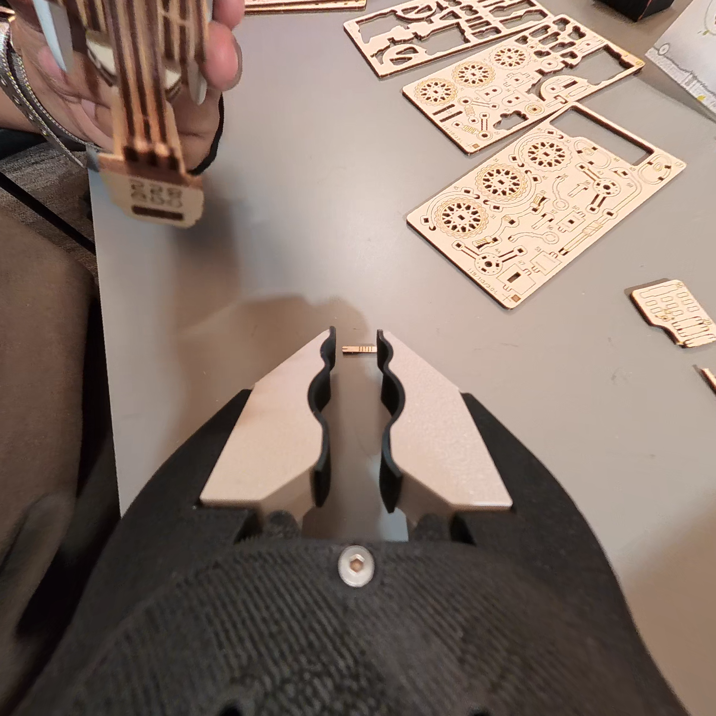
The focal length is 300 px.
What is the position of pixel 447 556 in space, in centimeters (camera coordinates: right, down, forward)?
(1.5, 3.4, 5.1)

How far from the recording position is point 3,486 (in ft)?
0.433

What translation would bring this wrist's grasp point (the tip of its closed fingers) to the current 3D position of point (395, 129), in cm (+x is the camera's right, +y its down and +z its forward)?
(2.9, -16.2, 7.9)

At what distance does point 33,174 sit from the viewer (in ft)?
4.277

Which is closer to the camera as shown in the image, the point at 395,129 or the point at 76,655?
the point at 76,655

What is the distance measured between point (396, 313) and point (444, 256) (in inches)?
2.00

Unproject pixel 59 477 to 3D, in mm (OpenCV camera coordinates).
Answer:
(-147, 59, 148)

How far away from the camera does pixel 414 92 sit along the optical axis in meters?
0.241

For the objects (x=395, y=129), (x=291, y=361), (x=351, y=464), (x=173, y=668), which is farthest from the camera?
(x=395, y=129)

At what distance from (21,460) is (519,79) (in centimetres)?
40.3

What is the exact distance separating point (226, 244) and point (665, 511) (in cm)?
27.8

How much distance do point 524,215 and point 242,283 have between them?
0.186 m

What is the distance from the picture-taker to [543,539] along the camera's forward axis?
5.7 centimetres

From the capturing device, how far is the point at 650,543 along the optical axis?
131 millimetres

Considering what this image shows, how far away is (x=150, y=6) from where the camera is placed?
62 millimetres

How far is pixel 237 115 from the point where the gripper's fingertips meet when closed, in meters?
0.234

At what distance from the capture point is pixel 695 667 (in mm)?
116

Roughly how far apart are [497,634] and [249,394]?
0.256ft

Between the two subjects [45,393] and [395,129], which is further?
[395,129]

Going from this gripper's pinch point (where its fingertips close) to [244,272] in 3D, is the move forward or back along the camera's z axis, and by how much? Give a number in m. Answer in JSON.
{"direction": "forward", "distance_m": 0.043}

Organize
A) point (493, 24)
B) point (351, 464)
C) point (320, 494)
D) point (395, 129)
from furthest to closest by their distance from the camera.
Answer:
point (493, 24), point (395, 129), point (351, 464), point (320, 494)

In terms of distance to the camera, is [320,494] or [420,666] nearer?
[420,666]

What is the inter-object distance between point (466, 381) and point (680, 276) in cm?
14.1

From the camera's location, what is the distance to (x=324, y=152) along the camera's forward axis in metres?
0.228

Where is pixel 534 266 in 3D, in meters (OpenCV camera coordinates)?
(0.106, -0.055, 0.180)

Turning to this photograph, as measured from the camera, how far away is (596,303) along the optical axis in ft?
0.562

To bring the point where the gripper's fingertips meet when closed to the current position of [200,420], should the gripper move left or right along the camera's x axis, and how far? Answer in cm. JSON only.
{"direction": "left", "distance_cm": 8.6}
